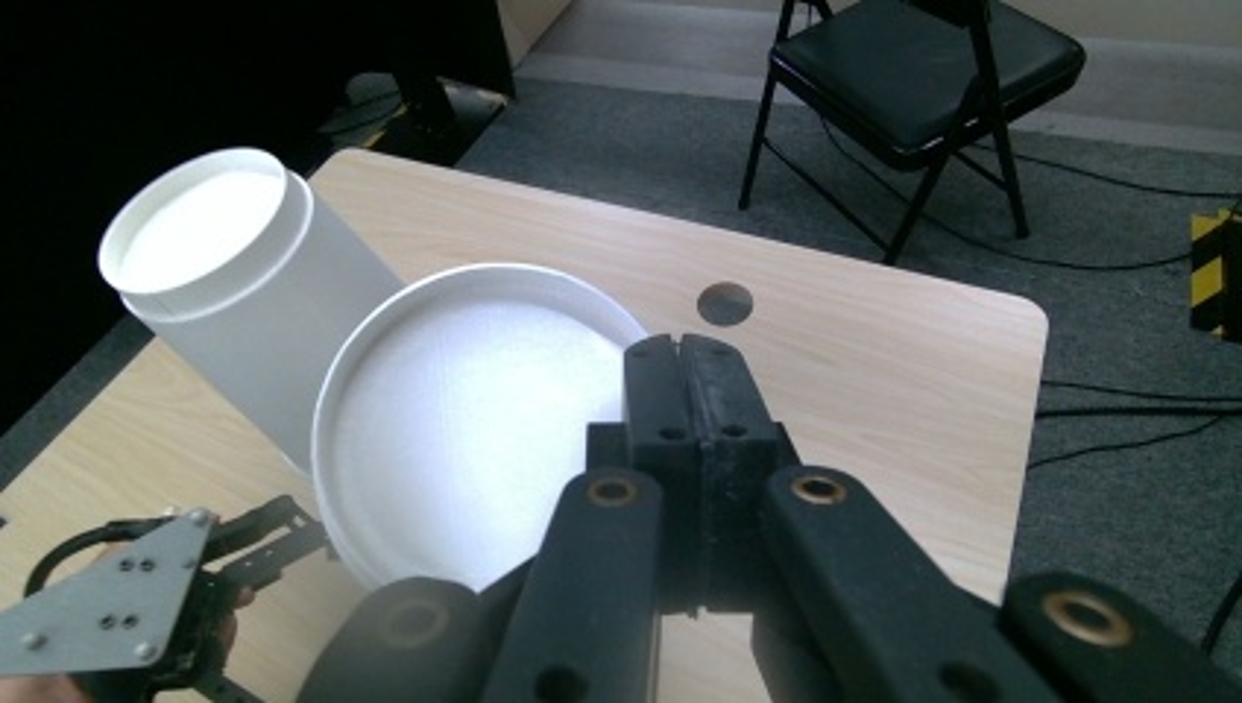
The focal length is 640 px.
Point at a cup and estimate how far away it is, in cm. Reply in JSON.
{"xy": [238, 268], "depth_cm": 19.2}
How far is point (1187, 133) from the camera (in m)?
1.419
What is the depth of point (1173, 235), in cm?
130.6
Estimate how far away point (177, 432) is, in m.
0.597
